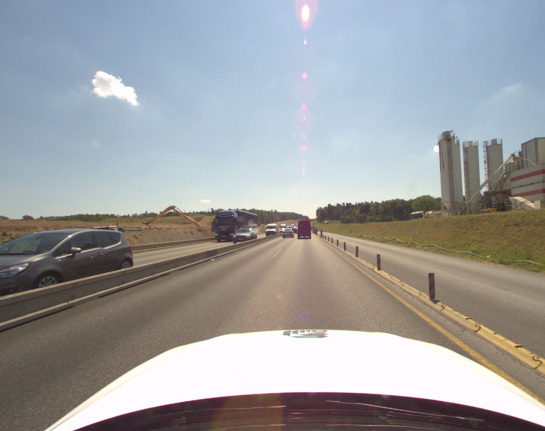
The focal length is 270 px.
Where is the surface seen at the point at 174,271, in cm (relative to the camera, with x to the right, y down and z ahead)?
(-343, 200, 1014)

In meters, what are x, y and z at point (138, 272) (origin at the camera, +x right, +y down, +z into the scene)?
(-3.76, 1.64, 8.24)

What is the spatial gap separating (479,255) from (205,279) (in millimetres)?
13266

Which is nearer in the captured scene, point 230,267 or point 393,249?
point 230,267

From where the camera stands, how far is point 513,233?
14848 mm

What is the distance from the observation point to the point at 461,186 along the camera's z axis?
170 feet

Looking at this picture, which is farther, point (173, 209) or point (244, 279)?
point (173, 209)

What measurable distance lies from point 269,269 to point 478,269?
24.4ft

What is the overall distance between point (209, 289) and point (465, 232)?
20837 millimetres

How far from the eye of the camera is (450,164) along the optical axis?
160ft

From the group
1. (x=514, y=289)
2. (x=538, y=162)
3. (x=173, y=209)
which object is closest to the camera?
(x=514, y=289)

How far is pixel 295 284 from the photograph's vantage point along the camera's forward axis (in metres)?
7.35

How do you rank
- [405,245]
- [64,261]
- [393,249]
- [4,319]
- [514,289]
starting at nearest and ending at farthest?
[4,319] → [514,289] → [64,261] → [393,249] → [405,245]

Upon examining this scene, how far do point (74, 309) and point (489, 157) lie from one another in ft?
235

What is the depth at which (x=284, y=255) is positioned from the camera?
15608 millimetres

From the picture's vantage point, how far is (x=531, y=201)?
32328 millimetres

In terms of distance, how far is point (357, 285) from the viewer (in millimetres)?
6825

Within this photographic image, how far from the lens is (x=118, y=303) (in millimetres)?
6031

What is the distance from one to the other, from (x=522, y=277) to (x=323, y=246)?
14.6 m

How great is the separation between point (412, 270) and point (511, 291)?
134 inches

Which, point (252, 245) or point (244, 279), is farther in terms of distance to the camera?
point (252, 245)

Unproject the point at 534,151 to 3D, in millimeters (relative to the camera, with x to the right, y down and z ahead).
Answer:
(41357, -9992, 39273)

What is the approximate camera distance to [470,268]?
8.96 metres
